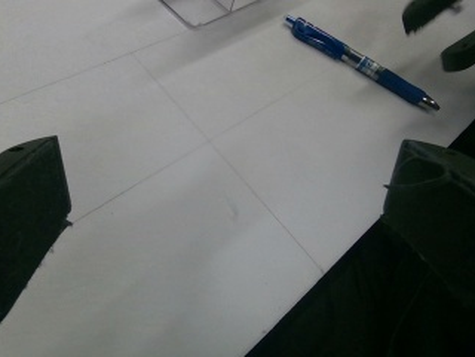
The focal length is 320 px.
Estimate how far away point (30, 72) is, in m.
0.212
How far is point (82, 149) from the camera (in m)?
0.194
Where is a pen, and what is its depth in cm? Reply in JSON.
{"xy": [306, 31], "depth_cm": 27.7}
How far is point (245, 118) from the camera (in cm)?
22.9
